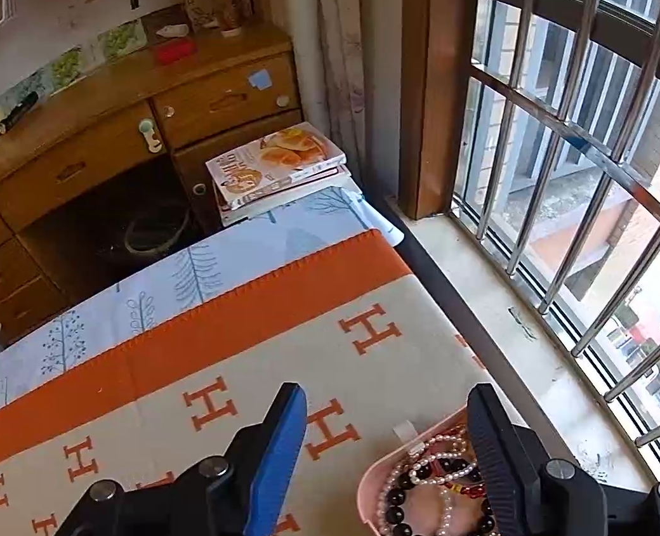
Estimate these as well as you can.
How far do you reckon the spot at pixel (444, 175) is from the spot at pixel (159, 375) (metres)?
0.751 metres or so.

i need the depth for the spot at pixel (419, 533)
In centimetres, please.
Close to 25.0 centimetres.

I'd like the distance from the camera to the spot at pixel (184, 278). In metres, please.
It's about 0.455 metres away.

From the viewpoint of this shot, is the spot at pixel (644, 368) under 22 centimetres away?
No.

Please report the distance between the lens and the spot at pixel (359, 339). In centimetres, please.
Approximately 37.4 centimetres.

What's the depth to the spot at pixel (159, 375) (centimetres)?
Somewhere near 37.4 centimetres.

